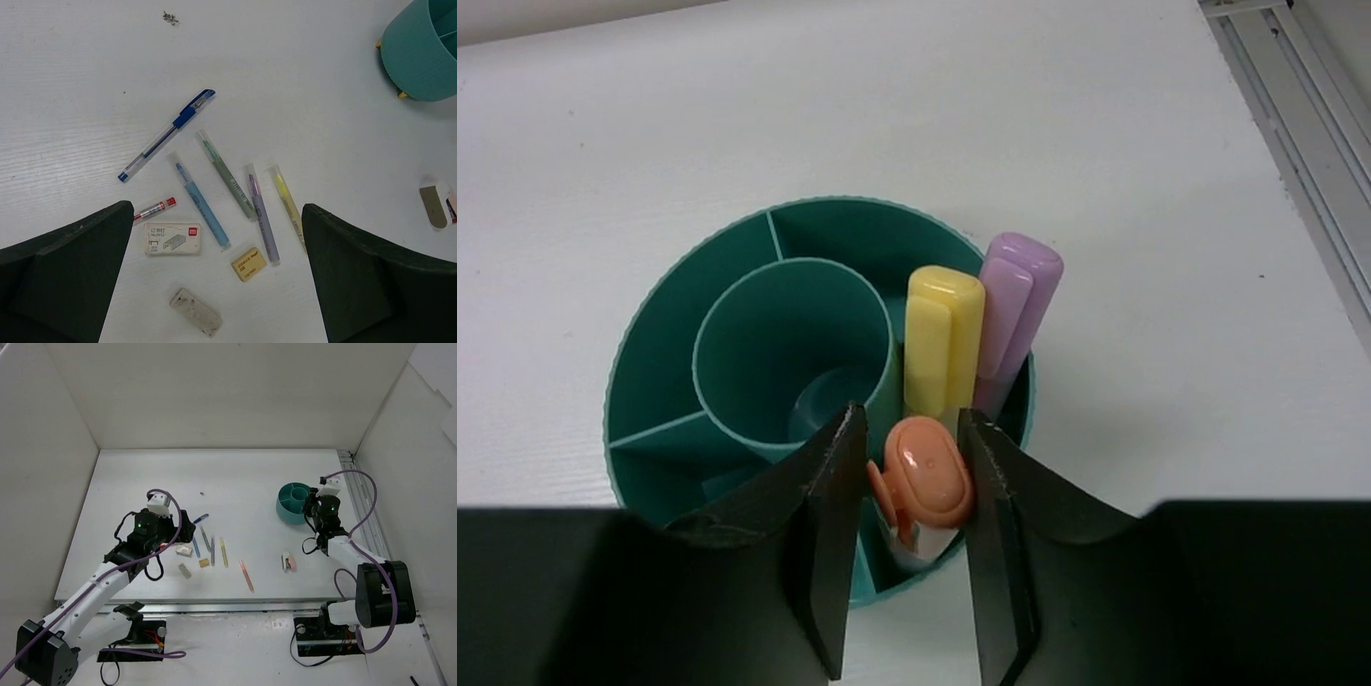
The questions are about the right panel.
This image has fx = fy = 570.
jaw tip to the teal container at pixel [671, 288] distance: 0.118 m
fingertip plane to the purple marker at pixel [1017, 292]: 0.027 m
the orange marker at pixel [929, 474] distance from fingertips: 0.035 m
the yellow marker at pixel [941, 343] offset left or right: 0.009 m to the right
end effector to the yellow marker at pixel [941, 343] axial: 0.018 m
